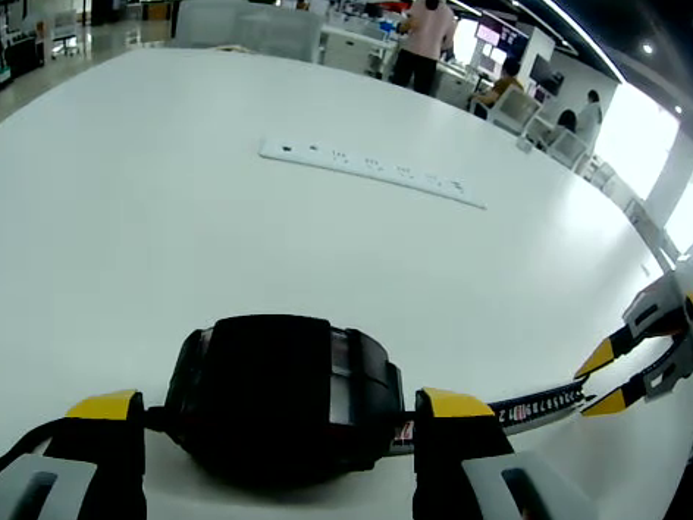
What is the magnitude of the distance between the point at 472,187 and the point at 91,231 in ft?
1.534

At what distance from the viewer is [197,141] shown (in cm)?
29.8

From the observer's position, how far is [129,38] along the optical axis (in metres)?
2.991

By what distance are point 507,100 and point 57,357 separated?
3310mm

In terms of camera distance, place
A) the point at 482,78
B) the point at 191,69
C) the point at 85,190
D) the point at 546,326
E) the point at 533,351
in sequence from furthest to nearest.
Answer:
the point at 482,78
the point at 191,69
the point at 546,326
the point at 533,351
the point at 85,190

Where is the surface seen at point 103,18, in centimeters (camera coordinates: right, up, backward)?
(-424.2, 450.1, -305.3)

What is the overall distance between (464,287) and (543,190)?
0.518 m

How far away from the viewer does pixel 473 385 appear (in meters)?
0.198

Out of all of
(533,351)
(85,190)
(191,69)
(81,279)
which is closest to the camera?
(81,279)

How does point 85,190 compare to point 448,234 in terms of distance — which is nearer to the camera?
point 85,190

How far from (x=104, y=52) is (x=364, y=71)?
11.814 feet

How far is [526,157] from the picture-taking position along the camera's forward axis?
2.514 feet

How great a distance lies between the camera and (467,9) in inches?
167.02

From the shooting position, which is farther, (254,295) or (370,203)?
(370,203)

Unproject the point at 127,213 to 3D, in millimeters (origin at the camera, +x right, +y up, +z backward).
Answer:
(-171, 35, -199)

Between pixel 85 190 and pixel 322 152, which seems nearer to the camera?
pixel 85 190

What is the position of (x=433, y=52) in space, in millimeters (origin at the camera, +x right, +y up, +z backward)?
(880, 1837, -2296)

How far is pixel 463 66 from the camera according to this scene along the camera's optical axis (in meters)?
3.216

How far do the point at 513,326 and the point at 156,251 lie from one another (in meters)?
0.301

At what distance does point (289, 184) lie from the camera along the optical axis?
29.0 centimetres

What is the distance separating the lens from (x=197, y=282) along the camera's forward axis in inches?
7.25

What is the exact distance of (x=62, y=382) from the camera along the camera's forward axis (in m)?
0.106

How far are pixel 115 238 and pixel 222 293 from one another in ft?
0.314
